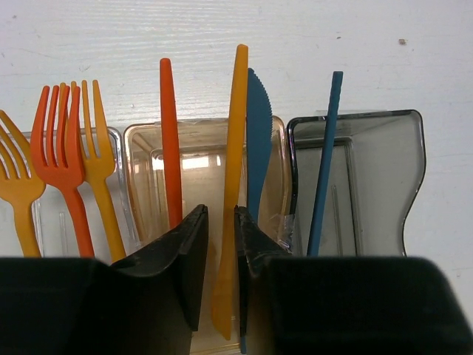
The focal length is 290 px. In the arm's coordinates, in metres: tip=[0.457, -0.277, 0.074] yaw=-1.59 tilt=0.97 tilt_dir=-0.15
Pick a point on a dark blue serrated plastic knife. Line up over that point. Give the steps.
Dark blue serrated plastic knife: at (259, 111)
Spot straight below the gripper: (218, 212)
Offset right in the picture ≈ 0.018 m
Offset up in the picture ≈ 0.050 m
Picture right, in the arm's axes = (cos(yaw), sin(yaw)) = (cos(-1.59), sin(-1.59)) = (-0.019, -1.000)
Picture up, in the arm's axes = (-sin(yaw), cos(yaw)) = (1.000, -0.019)
Move = offset right × picture right + offset up × picture up = 0.018 × (-0.019, -1.000) + 0.050 × (1.000, -0.019) = (0.050, -0.019) m
New position = tip + move = (0.457, -0.277) + (0.050, -0.019) = (0.507, -0.296) m
Distance to move = √(0.050² + (-0.019)²) = 0.053 m
Already lined up (within 0.02 m)? 0.053 ≥ 0.02, so no
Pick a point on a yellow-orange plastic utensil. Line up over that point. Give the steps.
Yellow-orange plastic utensil: at (222, 296)
Spot straight below the gripper: (218, 212)
Offset right in the picture ≈ 0.007 m
Offset up in the picture ≈ -0.054 m
Picture right, in the arm's axes = (cos(yaw), sin(yaw)) = (cos(-1.59), sin(-1.59)) = (-0.019, -1.000)
Picture up, in the arm's axes = (-sin(yaw), cos(yaw)) = (1.000, -0.019)
Move = offset right × picture right + offset up × picture up = 0.007 × (-0.019, -1.000) + (-0.054) × (1.000, -0.019) = (-0.054, -0.006) m
New position = tip + move = (0.457, -0.277) + (-0.054, -0.006) = (0.403, -0.283) m
Distance to move = √((-0.054)² + (-0.006)²) = 0.054 m
Already lined up (within 0.02 m)? 0.054 ≥ 0.02, so no
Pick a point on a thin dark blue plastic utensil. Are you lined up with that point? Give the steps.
Thin dark blue plastic utensil: at (337, 78)
Spot straight below the gripper: (218, 212)
Offset right in the picture ≈ 0.060 m
Offset up in the picture ≈ 0.071 m
Picture right, in the arm's axes = (cos(yaw), sin(yaw)) = (cos(-1.59), sin(-1.59)) = (-0.019, -1.000)
Picture up, in the arm's axes = (-sin(yaw), cos(yaw)) = (1.000, -0.019)
Move = offset right × picture right + offset up × picture up = 0.060 × (-0.019, -1.000) + 0.071 × (1.000, -0.019) = (0.070, -0.061) m
New position = tip + move = (0.457, -0.277) + (0.070, -0.061) = (0.527, -0.338) m
Distance to move = √(0.070² + (-0.061)²) = 0.093 m
Lined up (within 0.02 m)? 0.093 ≥ 0.02, so no
